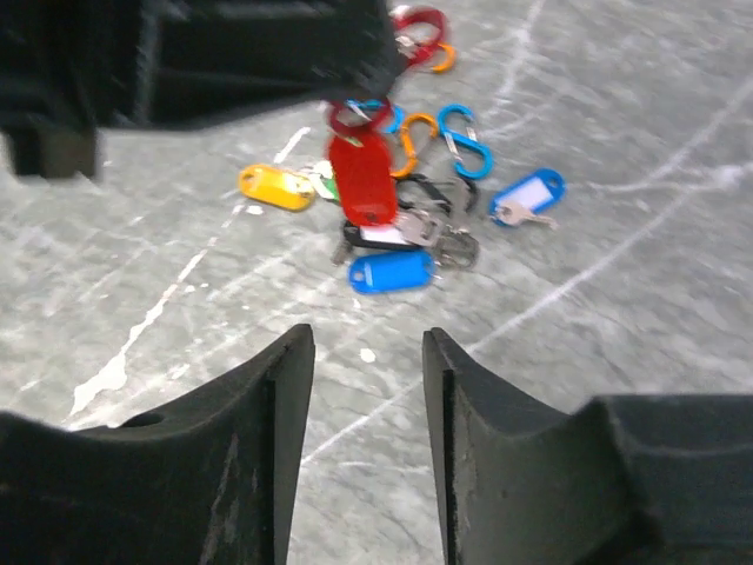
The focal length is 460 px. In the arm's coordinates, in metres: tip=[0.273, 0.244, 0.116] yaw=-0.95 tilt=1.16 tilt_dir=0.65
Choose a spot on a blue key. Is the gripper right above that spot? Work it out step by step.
Blue key: pixel (393, 271)
Spot straight below the gripper: (393, 363)
Offset right in the image ≈ 0.001 m
Offset up in the image ≈ 0.051 m
Image right, in the arm's axes = (cos(yaw), sin(yaw)) = (cos(-0.95), sin(-0.95)) = (0.582, -0.813)
Image up, in the arm's axes = (-sin(yaw), cos(yaw)) = (0.813, 0.582)
Move = offset right × image right + offset up × image up = 0.001 × (0.582, -0.813) + 0.051 × (0.813, 0.582) = (0.042, 0.029) m
Goal = tip + move = (0.273, 0.244) + (0.042, 0.029) = (0.315, 0.273) m
Distance to move = √(0.042² + 0.029²) = 0.051 m
Lined up (within 0.02 m)? 0.051 ≥ 0.02, so no
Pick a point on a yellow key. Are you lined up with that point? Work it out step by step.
Yellow key: pixel (284, 188)
Spot straight below the gripper: (393, 363)
Offset right in the image ≈ -0.065 m
Offset up in the image ≈ 0.105 m
Image right, in the arm's axes = (cos(yaw), sin(yaw)) = (cos(-0.95), sin(-0.95)) = (0.582, -0.813)
Image up, in the arm's axes = (-sin(yaw), cos(yaw)) = (0.813, 0.582)
Move = offset right × image right + offset up × image up = -0.065 × (0.582, -0.813) + 0.105 × (0.813, 0.582) = (0.048, 0.114) m
Goal = tip + move = (0.273, 0.244) + (0.048, 0.114) = (0.321, 0.358) m
Distance to move = √(0.048² + 0.114²) = 0.124 m
Lined up (within 0.02 m)? 0.124 ≥ 0.02, so no
